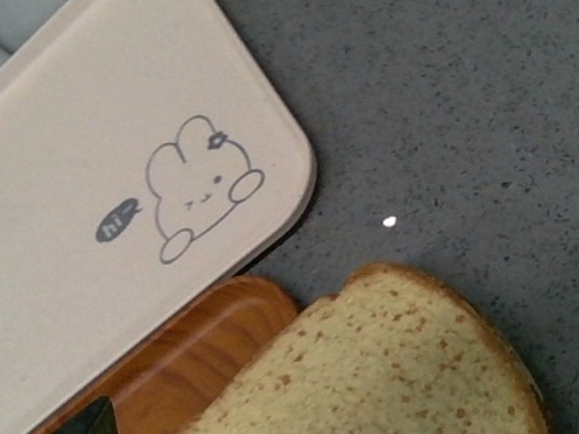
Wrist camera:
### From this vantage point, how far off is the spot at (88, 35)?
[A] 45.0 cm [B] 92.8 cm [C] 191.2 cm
[A]

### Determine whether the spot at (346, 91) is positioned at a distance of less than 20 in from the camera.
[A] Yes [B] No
[A]

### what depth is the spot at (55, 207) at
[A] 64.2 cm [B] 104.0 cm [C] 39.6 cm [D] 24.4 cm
[C]

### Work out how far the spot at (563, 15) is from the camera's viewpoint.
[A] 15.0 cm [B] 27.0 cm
[B]

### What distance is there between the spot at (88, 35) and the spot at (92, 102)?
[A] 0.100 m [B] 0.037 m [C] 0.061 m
[C]

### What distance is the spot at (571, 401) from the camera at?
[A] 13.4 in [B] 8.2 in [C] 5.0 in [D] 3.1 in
[B]

